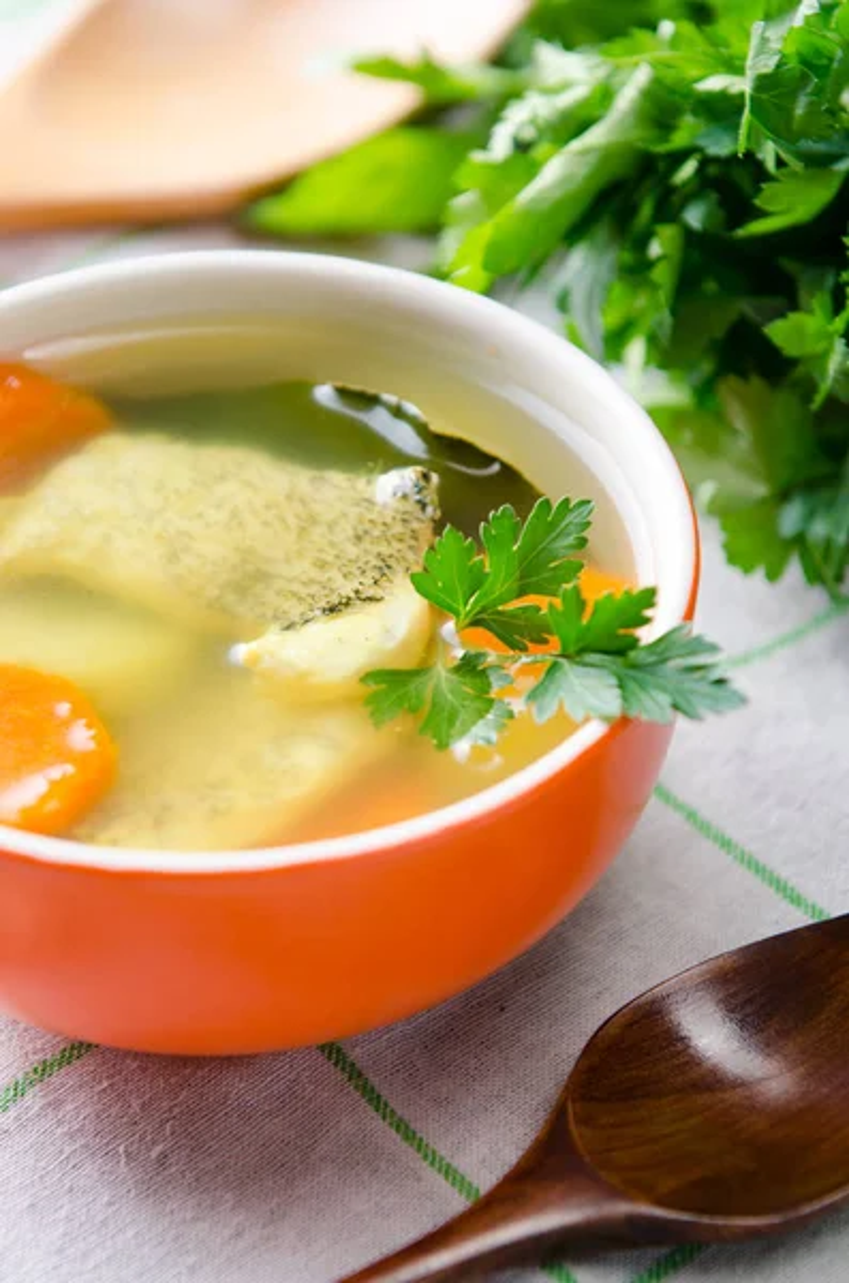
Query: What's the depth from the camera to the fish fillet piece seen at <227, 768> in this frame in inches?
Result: 14.2 inches
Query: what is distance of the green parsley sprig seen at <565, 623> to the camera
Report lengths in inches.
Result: 13.5 inches
